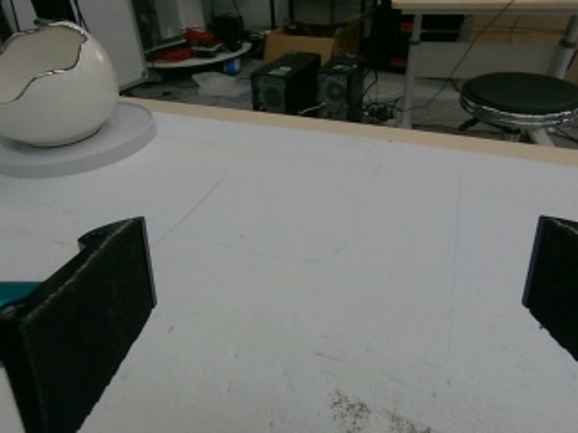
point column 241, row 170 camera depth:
0.370 metres
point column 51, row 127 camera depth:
0.367 metres
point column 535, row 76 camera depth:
1.269 metres
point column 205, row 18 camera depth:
2.973 metres
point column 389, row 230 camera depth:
0.291 metres
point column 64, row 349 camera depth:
0.062 metres
